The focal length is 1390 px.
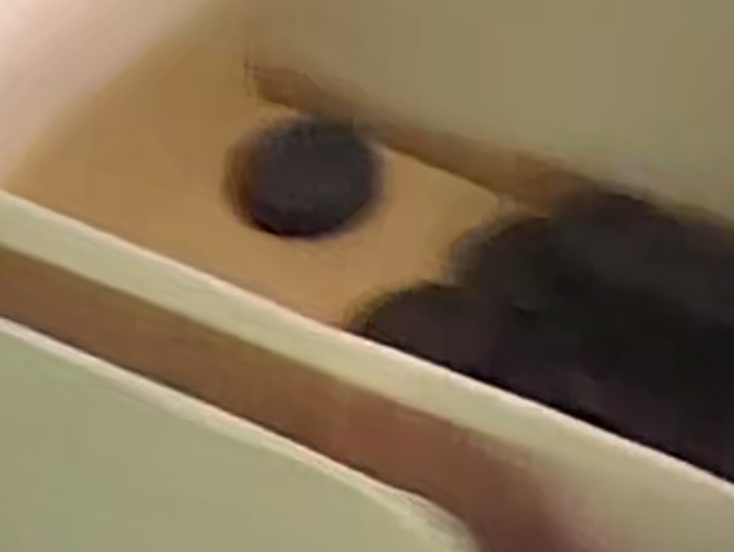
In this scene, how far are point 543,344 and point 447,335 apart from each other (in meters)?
0.074

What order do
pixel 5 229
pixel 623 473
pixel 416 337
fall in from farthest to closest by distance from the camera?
pixel 416 337
pixel 5 229
pixel 623 473

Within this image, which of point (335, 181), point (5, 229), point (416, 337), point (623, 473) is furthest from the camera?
point (335, 181)

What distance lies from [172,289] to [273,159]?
47.1 cm

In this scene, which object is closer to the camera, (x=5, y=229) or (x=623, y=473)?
(x=623, y=473)

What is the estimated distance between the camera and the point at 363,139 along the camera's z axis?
3.738ft

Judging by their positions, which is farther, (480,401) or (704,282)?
(704,282)

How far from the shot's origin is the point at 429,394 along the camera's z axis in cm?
63.6

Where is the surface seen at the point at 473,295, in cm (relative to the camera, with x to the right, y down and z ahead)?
(7.8, 1.4, 102.9)

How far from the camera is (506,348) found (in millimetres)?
1044

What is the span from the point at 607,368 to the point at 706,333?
0.258 ft

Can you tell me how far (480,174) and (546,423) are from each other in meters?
0.537

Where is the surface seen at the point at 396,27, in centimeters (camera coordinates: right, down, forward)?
(2.6, -21.9, 121.5)

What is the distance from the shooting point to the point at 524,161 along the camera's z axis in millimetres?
1131

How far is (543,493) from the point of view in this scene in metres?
0.635

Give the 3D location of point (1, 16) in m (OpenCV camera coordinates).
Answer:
(-0.330, -0.233, 1.225)

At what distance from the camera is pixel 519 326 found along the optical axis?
104.0cm

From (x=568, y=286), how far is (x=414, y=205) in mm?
171

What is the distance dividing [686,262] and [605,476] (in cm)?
47.1

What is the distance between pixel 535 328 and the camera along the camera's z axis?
1.041 metres

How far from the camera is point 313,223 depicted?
117.1cm

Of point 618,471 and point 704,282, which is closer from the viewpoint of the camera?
point 618,471

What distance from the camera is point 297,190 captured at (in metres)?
1.135
